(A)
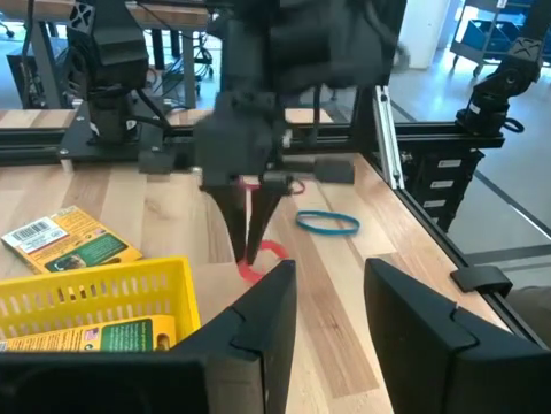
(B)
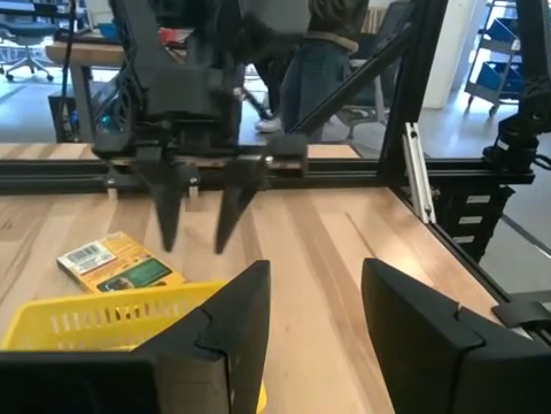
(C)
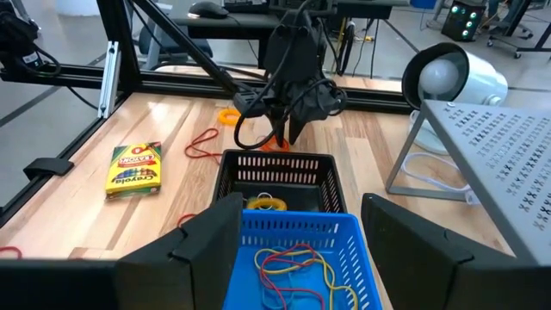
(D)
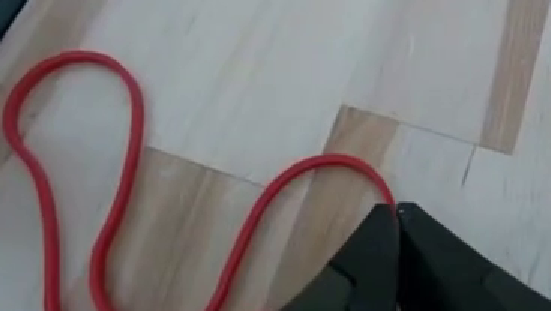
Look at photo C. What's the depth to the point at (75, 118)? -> 1.959 metres
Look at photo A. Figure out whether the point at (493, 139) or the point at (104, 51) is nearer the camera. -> the point at (104, 51)
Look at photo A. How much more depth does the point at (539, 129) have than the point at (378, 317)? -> 3.044 metres
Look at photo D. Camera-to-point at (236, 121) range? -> 0.122 metres
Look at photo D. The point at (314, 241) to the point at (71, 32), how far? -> 0.088 metres
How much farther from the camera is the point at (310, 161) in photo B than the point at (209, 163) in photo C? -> 0.171 metres
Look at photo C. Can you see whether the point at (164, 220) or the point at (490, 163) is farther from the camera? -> the point at (164, 220)
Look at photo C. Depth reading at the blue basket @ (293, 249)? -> 0.330 metres
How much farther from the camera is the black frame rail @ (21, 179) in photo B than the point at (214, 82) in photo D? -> 0.382 metres
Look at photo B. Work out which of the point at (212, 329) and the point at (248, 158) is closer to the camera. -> the point at (212, 329)
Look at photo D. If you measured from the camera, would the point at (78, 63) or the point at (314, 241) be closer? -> the point at (314, 241)
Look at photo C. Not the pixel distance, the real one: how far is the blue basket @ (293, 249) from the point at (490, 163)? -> 0.217 metres
